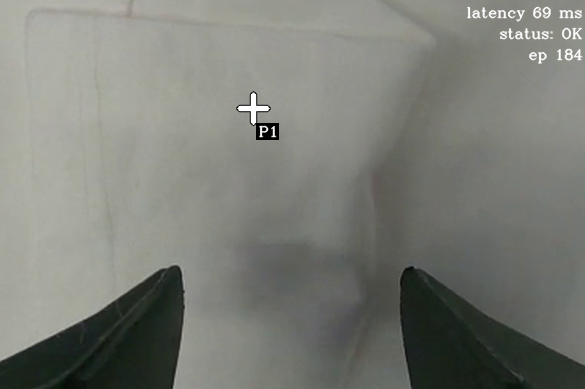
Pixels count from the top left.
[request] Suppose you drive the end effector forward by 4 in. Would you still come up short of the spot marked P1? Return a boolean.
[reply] False
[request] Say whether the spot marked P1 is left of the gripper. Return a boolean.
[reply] True
